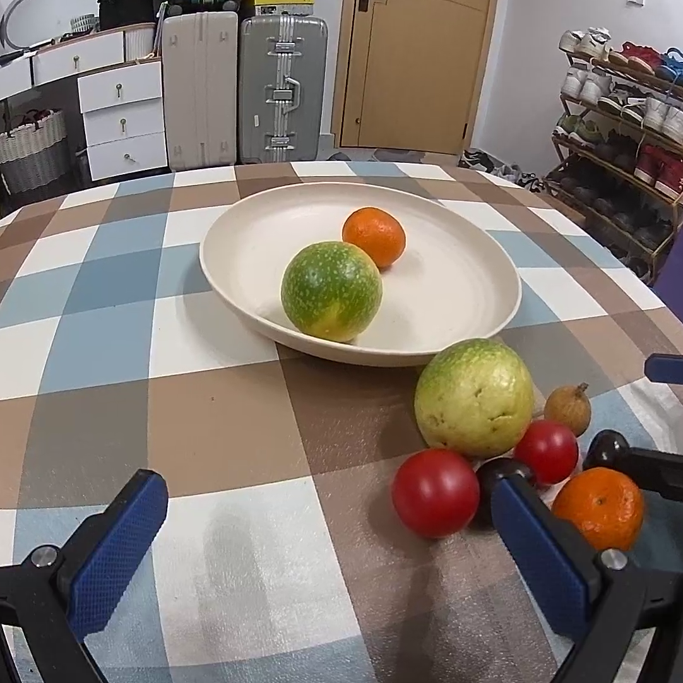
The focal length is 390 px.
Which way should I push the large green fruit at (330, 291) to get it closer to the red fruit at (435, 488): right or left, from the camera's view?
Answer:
right
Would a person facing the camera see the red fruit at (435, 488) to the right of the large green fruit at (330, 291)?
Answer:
no
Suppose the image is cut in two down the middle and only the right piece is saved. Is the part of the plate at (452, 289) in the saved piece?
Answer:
yes
